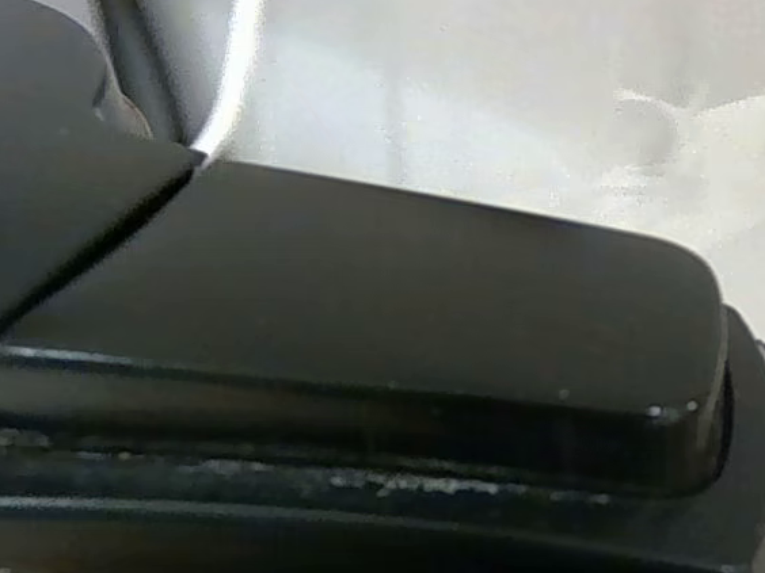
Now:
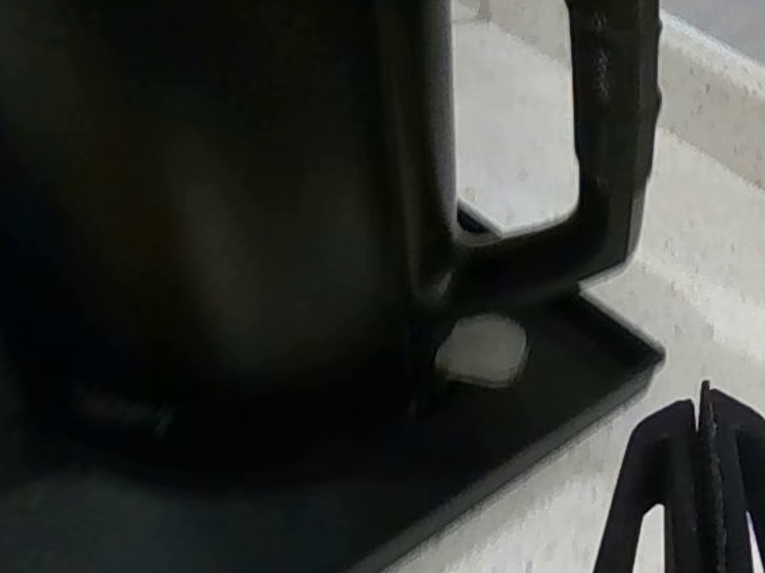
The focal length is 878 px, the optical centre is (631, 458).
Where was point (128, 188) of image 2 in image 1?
out of view
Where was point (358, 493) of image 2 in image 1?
out of view
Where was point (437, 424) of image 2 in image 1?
out of view
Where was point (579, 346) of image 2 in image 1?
out of view
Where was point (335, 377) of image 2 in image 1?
out of view
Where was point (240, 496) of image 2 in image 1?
out of view
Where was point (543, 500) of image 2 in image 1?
out of view
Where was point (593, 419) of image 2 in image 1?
out of view
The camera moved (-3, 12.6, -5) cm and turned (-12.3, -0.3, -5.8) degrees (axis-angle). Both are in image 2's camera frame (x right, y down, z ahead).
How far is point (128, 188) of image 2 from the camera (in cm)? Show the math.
In image 1: out of view, so can't triangulate
Depth ≈ 18.7 cm
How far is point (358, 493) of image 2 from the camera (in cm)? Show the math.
In image 1: out of view, so can't triangulate
Depth ≈ 25.5 cm
